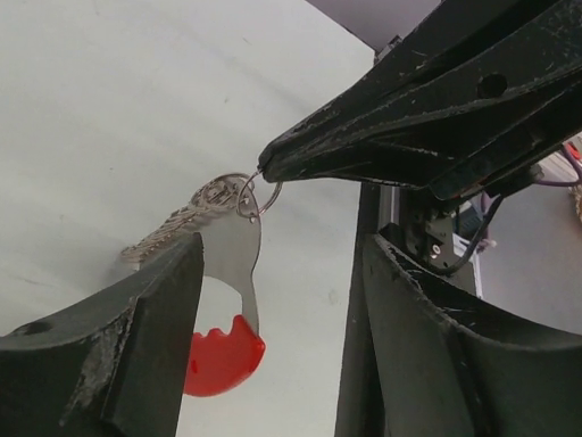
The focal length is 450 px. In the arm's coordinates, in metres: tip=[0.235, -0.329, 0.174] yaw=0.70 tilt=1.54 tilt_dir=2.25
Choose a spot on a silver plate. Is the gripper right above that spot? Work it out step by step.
Silver plate: at (239, 252)
Spot straight below the gripper: (141, 366)
Gap right in the image ~ 0.002 m
Gap up in the image ~ 0.017 m
Image right, in the arm's axes = (cos(yaw), sin(yaw)) = (cos(0.70), sin(0.70)) = (0.765, 0.644)
Image up, in the arm's axes = (-sin(yaw), cos(yaw)) = (-0.644, 0.765)
Move = gap right * image right + gap up * image up = 0.002 * (0.765, 0.644) + 0.017 * (-0.644, 0.765) = (-0.009, 0.014) m
New position = tip + move = (0.235, -0.329) + (-0.009, 0.014) = (0.226, -0.315) m
Length of the move = sqrt((-0.009)**2 + 0.014**2) = 0.017 m
Lined up (within 0.02 m)? 0.017 < 0.02, so yes
